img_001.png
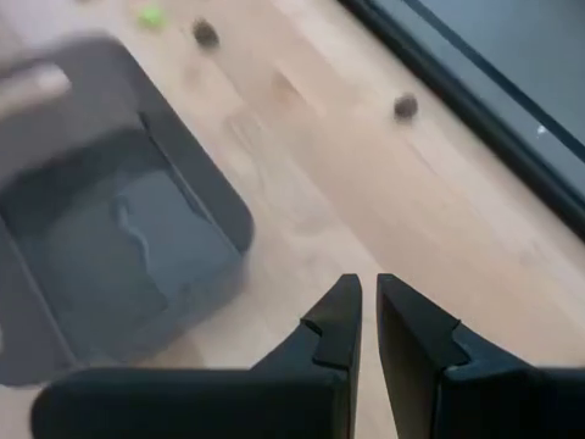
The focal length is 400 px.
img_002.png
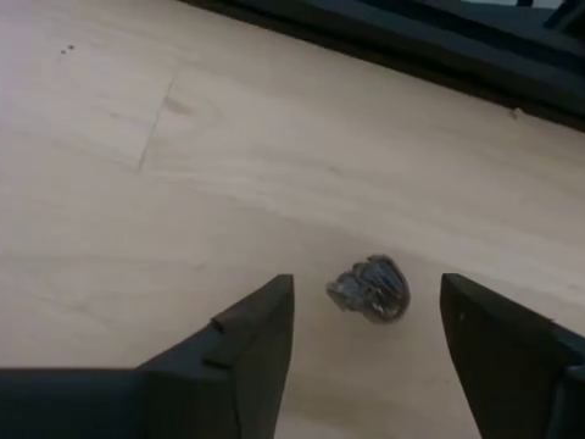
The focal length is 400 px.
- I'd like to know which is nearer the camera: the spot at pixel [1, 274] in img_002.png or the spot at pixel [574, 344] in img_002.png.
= spot at pixel [574, 344] in img_002.png
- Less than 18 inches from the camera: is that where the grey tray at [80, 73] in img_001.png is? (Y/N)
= Y
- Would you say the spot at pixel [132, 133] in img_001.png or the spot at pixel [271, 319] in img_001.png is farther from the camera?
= spot at pixel [132, 133] in img_001.png
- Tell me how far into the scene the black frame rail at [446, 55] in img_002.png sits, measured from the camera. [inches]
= 5.3
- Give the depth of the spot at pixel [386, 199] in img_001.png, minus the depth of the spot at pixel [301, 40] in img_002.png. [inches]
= 7.0
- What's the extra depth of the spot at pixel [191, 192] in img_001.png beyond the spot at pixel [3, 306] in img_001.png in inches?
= 3.3
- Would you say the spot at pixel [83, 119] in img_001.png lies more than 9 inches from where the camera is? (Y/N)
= Y
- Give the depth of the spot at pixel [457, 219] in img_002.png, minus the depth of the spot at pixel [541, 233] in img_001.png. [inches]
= -7.1
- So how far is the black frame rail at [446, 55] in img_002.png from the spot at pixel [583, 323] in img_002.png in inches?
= 4.2
